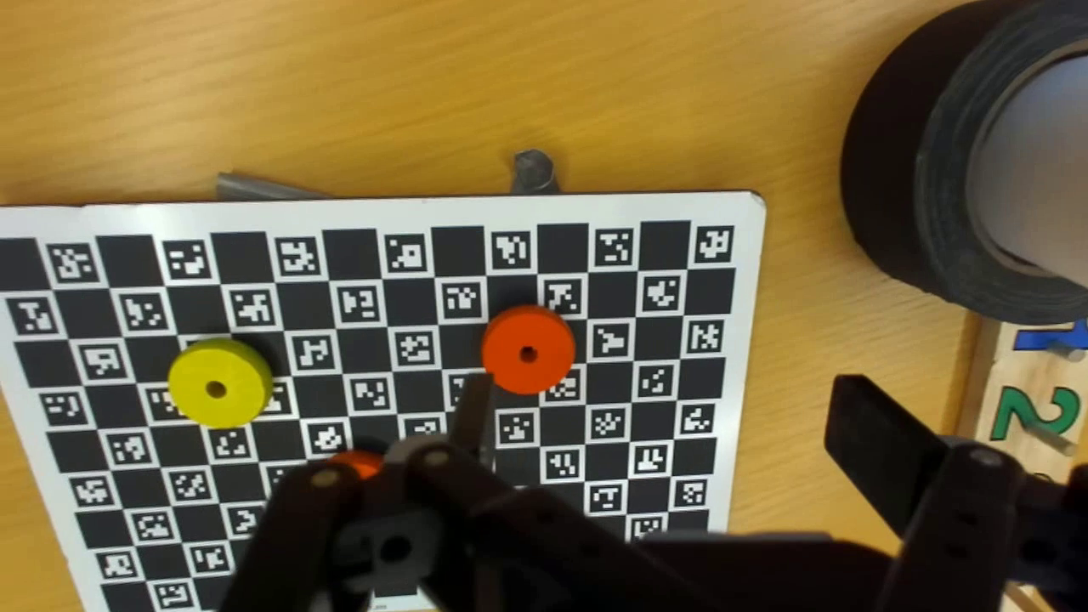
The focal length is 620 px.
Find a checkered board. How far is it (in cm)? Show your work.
Pixel: (596, 209)
Edge pixels: (11, 412), (743, 389)
Size in the image = √((743 − 11)² + (412 − 389)²) = 732 px
Real size ≈ 29.8 cm
Depth = focal length × real size ÷ size in the image = 620 × 29.8 ÷ 732 = 25.2 cm
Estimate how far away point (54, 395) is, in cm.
24.6
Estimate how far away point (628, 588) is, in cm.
7.5
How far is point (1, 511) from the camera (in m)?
0.276
